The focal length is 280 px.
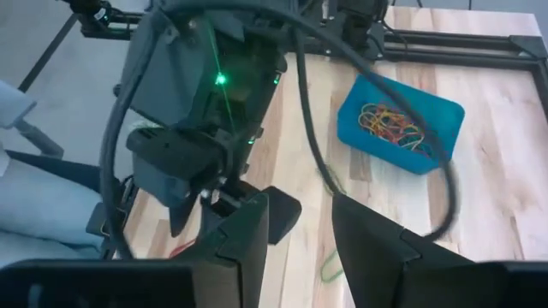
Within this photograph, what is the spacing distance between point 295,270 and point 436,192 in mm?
269

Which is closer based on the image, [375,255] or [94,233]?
[375,255]

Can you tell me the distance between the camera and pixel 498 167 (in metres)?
0.479

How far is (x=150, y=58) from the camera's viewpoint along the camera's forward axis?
0.166 m

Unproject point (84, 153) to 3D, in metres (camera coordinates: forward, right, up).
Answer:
(1.449, -1.007, 0.012)

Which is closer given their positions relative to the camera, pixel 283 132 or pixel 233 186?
pixel 233 186

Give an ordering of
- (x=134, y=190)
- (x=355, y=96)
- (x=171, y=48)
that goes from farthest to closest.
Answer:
1. (x=355, y=96)
2. (x=134, y=190)
3. (x=171, y=48)

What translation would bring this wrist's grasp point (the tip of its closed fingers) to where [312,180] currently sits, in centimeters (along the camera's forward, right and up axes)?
(37.3, 5.4, -2.3)

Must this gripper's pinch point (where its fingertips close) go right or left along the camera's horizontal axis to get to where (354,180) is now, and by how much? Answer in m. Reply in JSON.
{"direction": "right", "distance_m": 0.126}

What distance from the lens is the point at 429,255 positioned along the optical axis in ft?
0.199

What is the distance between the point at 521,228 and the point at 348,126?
31.2 centimetres

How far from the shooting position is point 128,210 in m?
0.469

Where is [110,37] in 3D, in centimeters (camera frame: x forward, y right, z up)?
(66.1, -39.6, 28.5)

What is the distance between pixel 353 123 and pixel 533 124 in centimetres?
33.4

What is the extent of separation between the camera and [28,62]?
5.799ft

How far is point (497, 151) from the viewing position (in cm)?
49.2

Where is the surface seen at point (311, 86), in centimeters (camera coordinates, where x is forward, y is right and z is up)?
(57.4, 7.3, 14.3)

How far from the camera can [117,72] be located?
1700 millimetres

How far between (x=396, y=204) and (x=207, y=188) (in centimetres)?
34.6

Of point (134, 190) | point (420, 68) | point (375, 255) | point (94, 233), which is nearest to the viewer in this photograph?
point (375, 255)

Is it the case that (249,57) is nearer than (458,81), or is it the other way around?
(249,57)

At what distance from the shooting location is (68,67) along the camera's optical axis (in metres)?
1.740

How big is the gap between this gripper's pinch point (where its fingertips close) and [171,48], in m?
0.121

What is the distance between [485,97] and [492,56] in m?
0.097

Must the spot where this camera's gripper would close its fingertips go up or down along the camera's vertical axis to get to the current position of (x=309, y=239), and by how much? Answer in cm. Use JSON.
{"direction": "down", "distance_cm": 11.3}

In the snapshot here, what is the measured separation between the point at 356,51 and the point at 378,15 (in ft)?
0.263

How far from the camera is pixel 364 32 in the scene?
563mm
